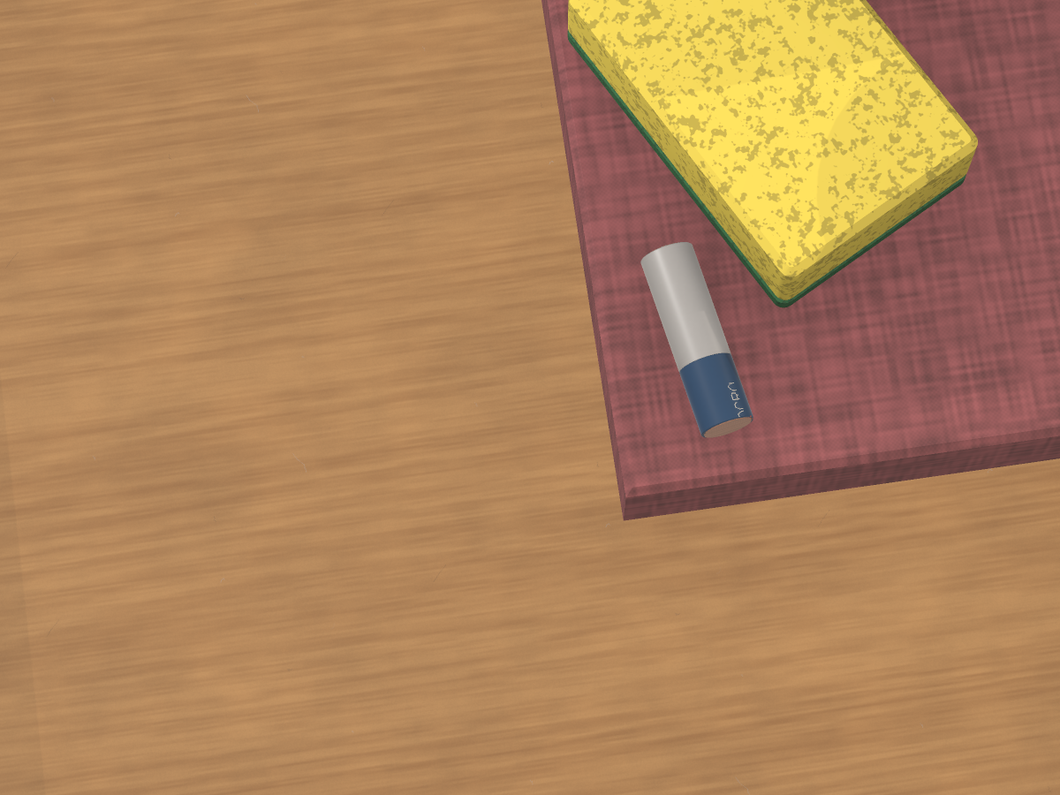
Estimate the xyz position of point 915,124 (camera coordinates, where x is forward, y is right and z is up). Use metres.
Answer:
(0.861, 0.099, 0.070)

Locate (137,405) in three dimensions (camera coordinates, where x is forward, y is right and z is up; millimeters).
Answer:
(1754, -206, -4)

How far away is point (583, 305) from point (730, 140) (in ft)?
2.98

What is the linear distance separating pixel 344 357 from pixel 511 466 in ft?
0.35

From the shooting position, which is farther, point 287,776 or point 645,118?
point 287,776

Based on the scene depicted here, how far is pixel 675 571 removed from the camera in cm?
173.0

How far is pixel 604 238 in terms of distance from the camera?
0.89 m

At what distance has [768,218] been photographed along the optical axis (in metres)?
0.85

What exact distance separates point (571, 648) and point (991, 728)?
0.717 ft

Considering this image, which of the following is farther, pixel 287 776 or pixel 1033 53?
pixel 287 776

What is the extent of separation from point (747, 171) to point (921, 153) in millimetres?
45

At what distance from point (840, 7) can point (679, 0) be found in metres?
0.04

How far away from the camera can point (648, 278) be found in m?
0.87

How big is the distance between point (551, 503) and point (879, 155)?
0.89 m

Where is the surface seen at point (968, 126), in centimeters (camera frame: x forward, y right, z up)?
(86.3, 11.3, 7.0)

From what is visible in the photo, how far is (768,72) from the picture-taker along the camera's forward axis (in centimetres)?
86.5

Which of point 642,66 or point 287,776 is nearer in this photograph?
point 642,66

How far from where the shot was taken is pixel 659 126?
870 mm

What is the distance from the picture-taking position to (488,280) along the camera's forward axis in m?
1.77

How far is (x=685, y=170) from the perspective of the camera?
875 millimetres

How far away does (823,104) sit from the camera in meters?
0.86
